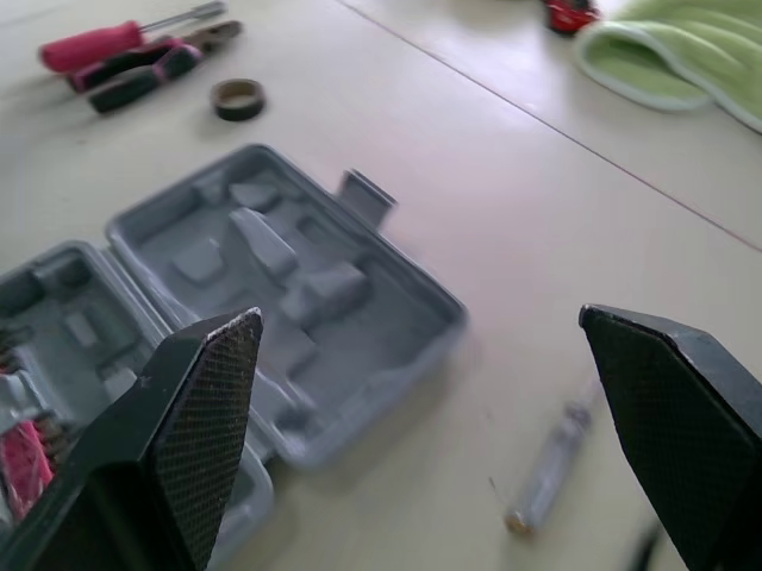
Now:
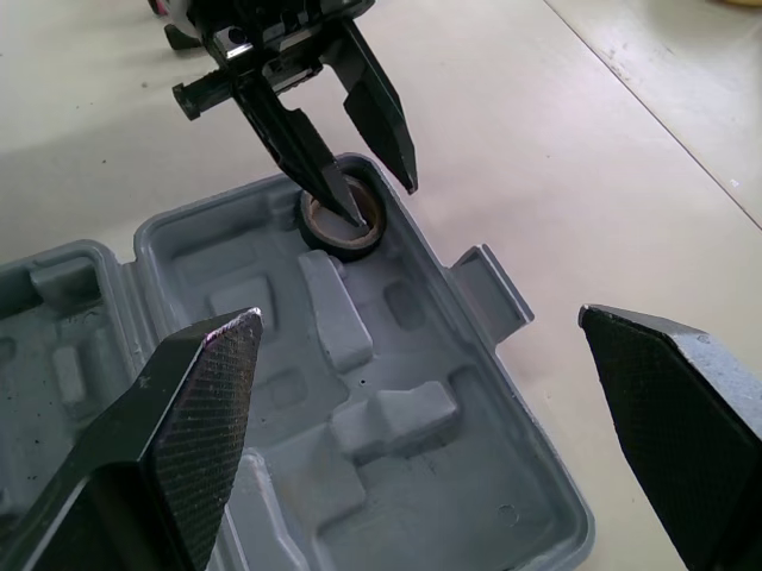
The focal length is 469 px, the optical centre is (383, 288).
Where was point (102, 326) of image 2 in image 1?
[97, 298]
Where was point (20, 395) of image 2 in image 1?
[48, 355]
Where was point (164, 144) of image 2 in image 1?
[109, 177]
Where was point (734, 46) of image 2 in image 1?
[512, 22]
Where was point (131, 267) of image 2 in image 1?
[110, 251]
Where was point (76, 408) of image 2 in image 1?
[94, 347]
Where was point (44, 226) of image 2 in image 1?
[30, 252]
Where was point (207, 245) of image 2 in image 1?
[161, 230]
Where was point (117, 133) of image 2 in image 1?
[69, 179]
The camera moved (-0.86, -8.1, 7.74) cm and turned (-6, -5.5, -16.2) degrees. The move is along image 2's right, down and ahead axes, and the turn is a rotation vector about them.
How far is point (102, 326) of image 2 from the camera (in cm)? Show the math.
In image 1: (97, 298)
Lens distortion: small
With the camera's turn undone = (97, 298) rotated by (6, 5.5, 16.2) degrees = (167, 179)
Shift in y = 179 - 326 = -147 px
Pixels from centre = 179 - 288 = -109 px
Depth = (focal length * move down - pixels from centre * move ahead) / shift = (469 * (-8.1) - (-109) * 7.74) / (-147) = (-3798.9 - (-843.66)) / (-147) = -2955.24 / (-147) = 20.1 cm
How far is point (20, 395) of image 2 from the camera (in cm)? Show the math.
In image 1: (48, 355)
Lens distortion: small
With the camera's turn undone = (48, 355) rotated by (6, 5.5, 16.2) degrees = (113, 220)
Shift in y = 220 - 395 = -175 px
Pixels from centre = 220 - 288 = -68 px
Depth = (focal length * move down - pixels from centre * move ahead) / shift = (469 * (-8.1) - (-68) * 7.74) / (-175) = (-3798.9 - (-526.32)) / (-175) = -3272.58 / (-175) = 18.7 cm
